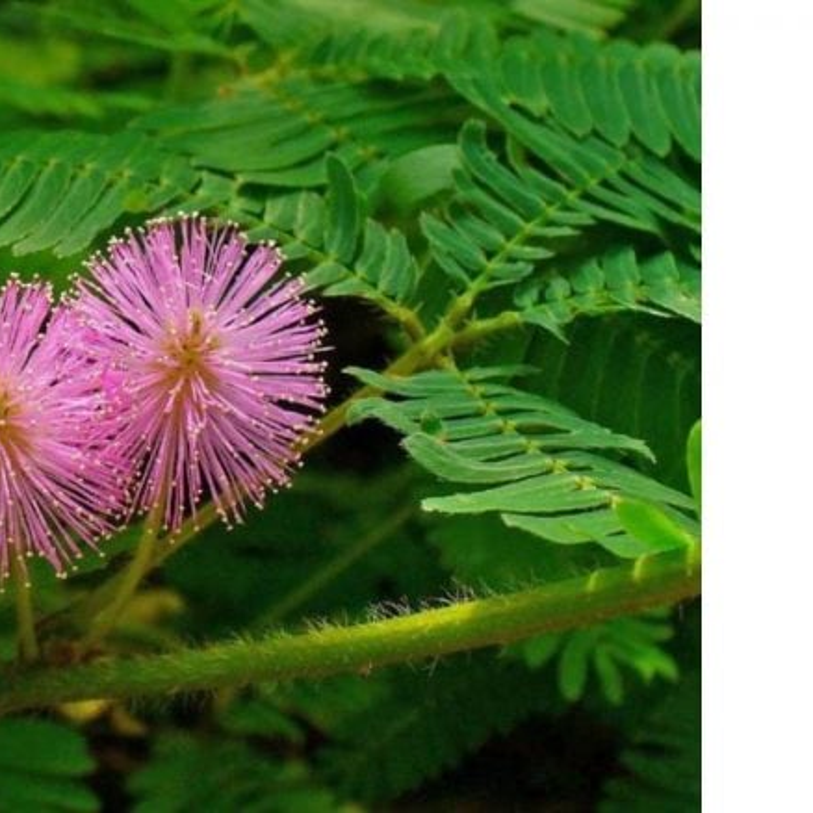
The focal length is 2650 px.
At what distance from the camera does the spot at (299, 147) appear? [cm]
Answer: 23.0 cm
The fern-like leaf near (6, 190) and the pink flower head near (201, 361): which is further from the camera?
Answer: The fern-like leaf
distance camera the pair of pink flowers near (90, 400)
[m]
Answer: 0.184 m
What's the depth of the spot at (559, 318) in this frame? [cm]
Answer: 20.7 cm
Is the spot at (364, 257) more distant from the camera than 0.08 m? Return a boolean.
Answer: True
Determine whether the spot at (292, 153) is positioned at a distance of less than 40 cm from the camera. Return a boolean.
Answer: True
